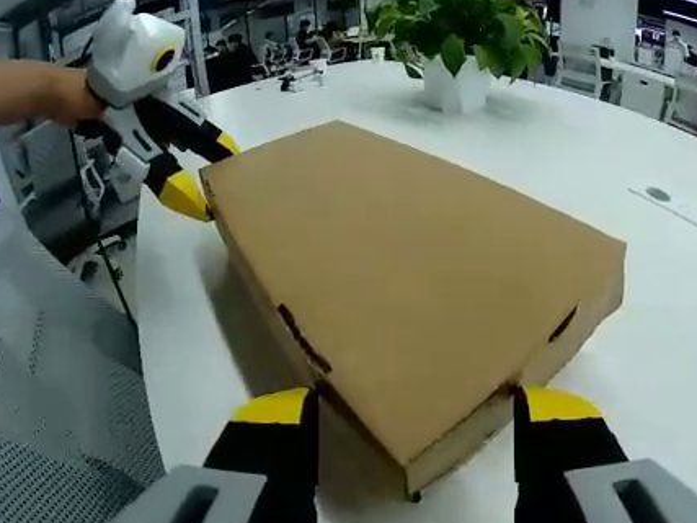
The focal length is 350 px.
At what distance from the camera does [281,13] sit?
5.30 metres

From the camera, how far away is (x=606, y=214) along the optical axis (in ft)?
1.00

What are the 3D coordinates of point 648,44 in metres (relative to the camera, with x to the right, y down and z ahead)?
(4.254, -3.222, 2.809)

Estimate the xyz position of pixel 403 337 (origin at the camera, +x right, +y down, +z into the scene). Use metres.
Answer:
(0.019, 0.027, 0.121)

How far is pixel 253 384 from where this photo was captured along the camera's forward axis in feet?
0.71

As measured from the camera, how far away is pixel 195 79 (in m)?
1.89

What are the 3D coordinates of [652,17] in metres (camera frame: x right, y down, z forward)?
(4.588, -3.919, 2.728)

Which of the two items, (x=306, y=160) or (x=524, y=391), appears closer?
(x=524, y=391)

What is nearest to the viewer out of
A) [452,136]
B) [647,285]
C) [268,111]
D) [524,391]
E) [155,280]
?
[524,391]

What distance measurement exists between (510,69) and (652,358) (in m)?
0.63

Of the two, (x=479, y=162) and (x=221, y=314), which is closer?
(x=221, y=314)

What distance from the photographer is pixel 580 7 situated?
10.564 ft

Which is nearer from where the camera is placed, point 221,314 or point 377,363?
point 377,363

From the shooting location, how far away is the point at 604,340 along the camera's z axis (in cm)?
19.0

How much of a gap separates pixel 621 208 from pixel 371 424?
0.40m

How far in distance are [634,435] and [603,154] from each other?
492 mm

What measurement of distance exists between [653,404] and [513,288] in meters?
0.15

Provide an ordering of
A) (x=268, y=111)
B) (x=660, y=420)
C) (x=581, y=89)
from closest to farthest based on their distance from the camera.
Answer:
1. (x=660, y=420)
2. (x=268, y=111)
3. (x=581, y=89)

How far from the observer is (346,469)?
0.539 ft

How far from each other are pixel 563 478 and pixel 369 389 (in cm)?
6.7

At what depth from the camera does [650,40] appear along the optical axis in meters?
2.77

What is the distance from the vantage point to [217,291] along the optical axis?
0.30 m

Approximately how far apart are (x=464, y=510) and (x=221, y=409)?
15.9 cm
